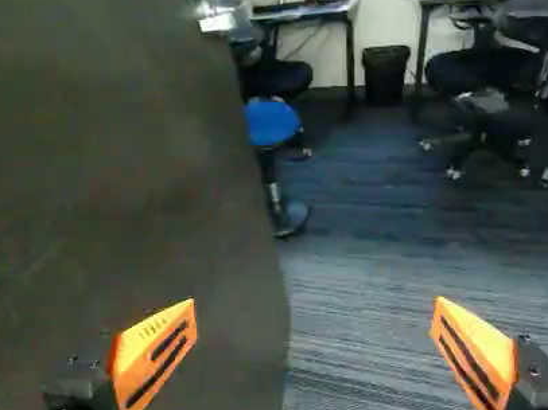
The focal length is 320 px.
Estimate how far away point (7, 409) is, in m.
0.181
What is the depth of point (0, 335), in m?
0.179
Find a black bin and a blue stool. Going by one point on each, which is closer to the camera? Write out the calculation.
Black bin: at (384, 62), depth ≈ 249.8 cm
Blue stool: at (274, 123), depth ≈ 127.0 cm
Depths: 127.0 < 249.8
Closer: blue stool
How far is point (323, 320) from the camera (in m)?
1.214
